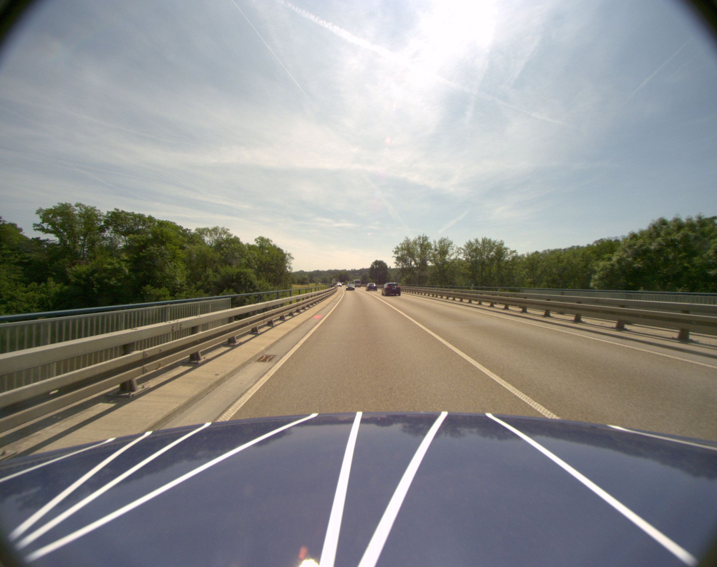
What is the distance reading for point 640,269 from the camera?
72.7ft

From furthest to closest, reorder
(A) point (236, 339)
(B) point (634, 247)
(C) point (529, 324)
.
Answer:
(B) point (634, 247)
(C) point (529, 324)
(A) point (236, 339)

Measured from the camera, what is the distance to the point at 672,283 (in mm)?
21168

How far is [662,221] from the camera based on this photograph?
76.2 feet

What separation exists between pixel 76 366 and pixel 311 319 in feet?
29.3

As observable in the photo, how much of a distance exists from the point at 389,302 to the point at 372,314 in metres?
6.90

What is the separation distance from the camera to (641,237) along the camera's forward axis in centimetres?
2469

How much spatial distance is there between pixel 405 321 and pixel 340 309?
6379 mm

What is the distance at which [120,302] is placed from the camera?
45.8 metres

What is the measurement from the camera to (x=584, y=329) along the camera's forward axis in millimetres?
7579

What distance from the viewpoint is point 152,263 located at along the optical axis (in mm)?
46409

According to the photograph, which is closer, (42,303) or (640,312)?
(640,312)

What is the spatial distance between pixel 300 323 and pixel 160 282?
51088 millimetres

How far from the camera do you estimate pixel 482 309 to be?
13210mm

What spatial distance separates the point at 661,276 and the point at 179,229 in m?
98.6

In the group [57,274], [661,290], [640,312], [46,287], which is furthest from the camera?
[57,274]

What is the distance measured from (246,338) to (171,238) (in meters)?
56.7

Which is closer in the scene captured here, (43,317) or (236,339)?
(236,339)

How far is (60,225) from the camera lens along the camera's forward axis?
65667mm

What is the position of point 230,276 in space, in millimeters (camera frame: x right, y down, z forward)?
(-27400, -2056, 53263)

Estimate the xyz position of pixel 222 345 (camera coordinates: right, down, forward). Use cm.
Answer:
(-272, 117, 498)

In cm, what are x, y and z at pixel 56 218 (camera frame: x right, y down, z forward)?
(-7852, -1742, 6523)
